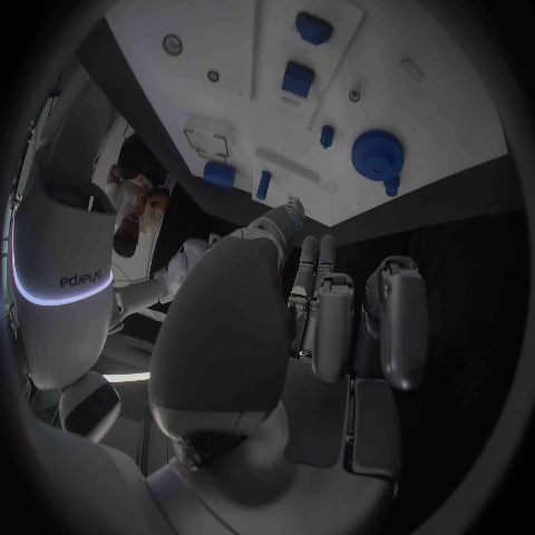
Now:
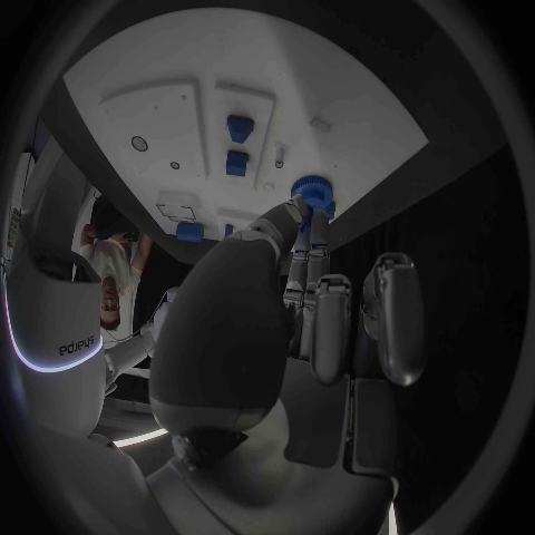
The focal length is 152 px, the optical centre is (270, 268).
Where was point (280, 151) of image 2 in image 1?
[356, 82]
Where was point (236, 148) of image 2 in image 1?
[301, 60]
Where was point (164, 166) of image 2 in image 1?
[199, 76]
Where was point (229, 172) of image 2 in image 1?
[286, 88]
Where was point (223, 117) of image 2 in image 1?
[291, 14]
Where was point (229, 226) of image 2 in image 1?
[266, 174]
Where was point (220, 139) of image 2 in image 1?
[280, 45]
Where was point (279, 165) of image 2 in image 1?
[354, 98]
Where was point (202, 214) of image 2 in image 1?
[236, 153]
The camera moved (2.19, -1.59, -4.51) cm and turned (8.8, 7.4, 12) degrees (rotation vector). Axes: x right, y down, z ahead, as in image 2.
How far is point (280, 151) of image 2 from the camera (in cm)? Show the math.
Same point in image 1: (356, 82)
Lens distortion: too large to triangulate
Depth ~ 14.5 cm
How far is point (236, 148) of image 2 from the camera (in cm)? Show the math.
Same point in image 1: (301, 60)
Lens distortion: too large to triangulate
Depth ~ 13.8 cm
